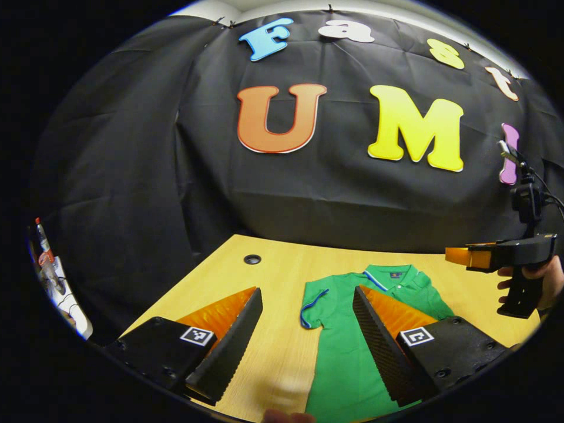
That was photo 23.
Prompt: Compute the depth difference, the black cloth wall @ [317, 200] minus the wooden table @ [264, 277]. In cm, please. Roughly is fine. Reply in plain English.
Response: The depth offset of the black cloth wall @ [317, 200] relative to the wooden table @ [264, 277] is 11 cm.

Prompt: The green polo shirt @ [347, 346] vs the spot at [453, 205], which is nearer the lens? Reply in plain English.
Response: Looking at the green polo shirt @ [347, 346] and the spot at [453, 205], the camera sits closer to the green polo shirt @ [347, 346].

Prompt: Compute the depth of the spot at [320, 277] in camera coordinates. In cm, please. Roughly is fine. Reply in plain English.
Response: The spot at [320, 277] is at a depth of 46 cm.

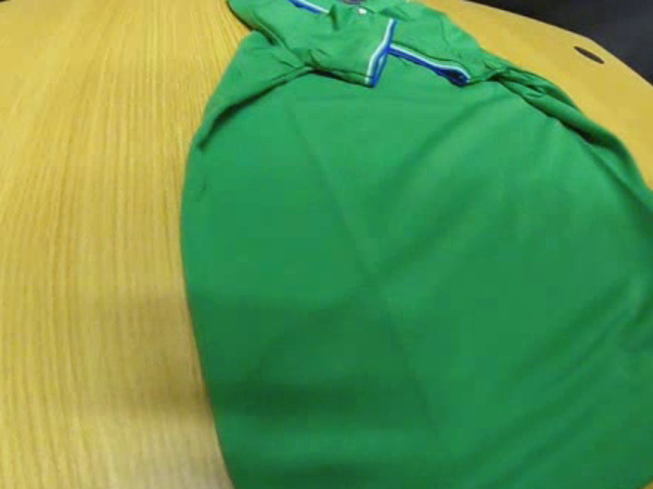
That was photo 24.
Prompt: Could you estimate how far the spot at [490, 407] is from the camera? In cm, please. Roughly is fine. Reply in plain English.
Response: The spot at [490, 407] is at a depth of 16 cm.

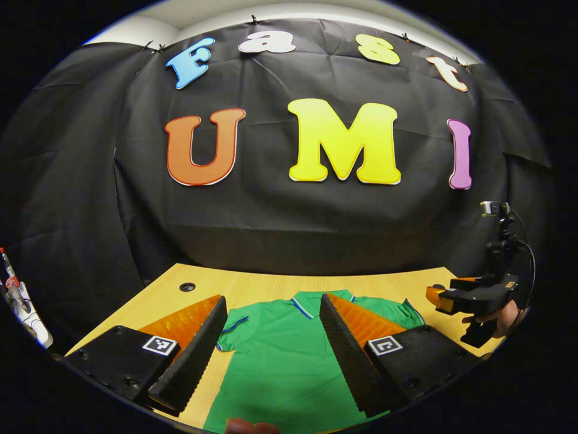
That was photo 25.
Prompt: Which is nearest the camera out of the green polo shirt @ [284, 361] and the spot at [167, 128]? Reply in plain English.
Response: Between the green polo shirt @ [284, 361] and the spot at [167, 128], the one more in the foreground is the green polo shirt @ [284, 361].

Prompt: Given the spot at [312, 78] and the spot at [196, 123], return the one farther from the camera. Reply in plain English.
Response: Of the spot at [312, 78] and the spot at [196, 123], the one sitting further away is the spot at [196, 123].

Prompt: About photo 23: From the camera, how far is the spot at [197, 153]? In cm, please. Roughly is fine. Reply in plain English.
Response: The spot at [197, 153] lies at roughly 62 cm from the camera.

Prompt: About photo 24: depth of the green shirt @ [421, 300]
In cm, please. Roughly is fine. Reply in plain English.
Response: The estimated depth of the green shirt @ [421, 300] from the camera is 19 cm.

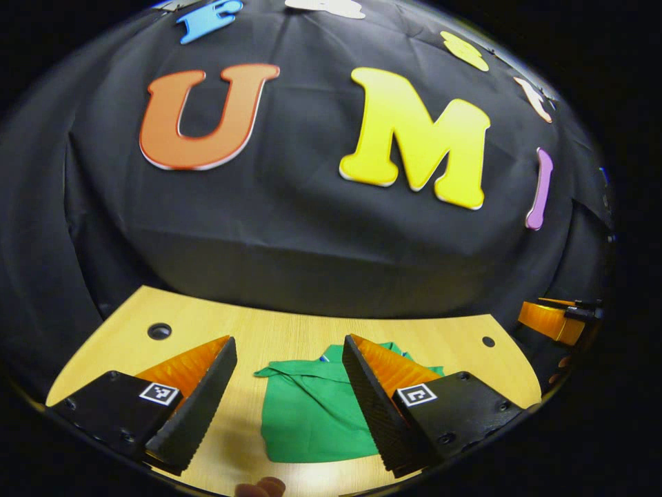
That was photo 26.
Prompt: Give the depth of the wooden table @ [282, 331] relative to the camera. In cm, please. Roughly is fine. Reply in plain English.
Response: The distance between the camera and the wooden table @ [282, 331] comes out to 42 cm.

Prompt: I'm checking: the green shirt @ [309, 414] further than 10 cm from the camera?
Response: Yes.

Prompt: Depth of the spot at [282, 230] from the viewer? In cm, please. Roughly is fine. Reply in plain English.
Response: The camera is separated from the spot at [282, 230] by 41 cm.

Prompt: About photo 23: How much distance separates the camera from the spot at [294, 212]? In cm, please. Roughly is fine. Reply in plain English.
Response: Seen from the camera, the spot at [294, 212] lies at a depth of 62 cm.

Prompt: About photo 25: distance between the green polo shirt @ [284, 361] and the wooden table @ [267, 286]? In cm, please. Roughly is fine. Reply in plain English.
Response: The distance from the green polo shirt @ [284, 361] to the wooden table @ [267, 286] is 29 cm.

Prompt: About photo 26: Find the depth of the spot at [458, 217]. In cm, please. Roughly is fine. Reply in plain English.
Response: By my estimate, the spot at [458, 217] is 42 cm from the camera.

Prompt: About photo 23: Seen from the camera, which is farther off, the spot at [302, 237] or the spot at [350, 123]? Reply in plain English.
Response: From the camera's viewpoint, the farther of the spot at [302, 237] and the spot at [350, 123] is the spot at [302, 237].

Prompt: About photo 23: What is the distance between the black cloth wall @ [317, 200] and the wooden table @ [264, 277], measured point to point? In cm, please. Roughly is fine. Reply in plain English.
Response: The distance separating the black cloth wall @ [317, 200] and the wooden table @ [264, 277] is roughly 31 cm.

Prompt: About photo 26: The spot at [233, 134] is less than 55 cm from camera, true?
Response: Yes.

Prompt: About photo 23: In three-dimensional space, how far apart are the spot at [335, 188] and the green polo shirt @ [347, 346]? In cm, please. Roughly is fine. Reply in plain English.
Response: The spot at [335, 188] and the green polo shirt @ [347, 346] sit about 48 cm from each other.

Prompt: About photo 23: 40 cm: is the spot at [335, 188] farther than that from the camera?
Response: Yes.

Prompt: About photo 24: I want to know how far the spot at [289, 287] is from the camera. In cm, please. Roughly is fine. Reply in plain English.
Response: The distance from the camera to the spot at [289, 287] is 18 cm.

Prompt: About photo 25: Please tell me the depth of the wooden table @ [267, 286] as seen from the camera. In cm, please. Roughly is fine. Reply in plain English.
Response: The wooden table @ [267, 286] sits 55 cm from the camera.

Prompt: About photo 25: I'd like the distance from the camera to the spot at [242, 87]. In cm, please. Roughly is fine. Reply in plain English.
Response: The image puts the spot at [242, 87] at a depth of 50 cm.

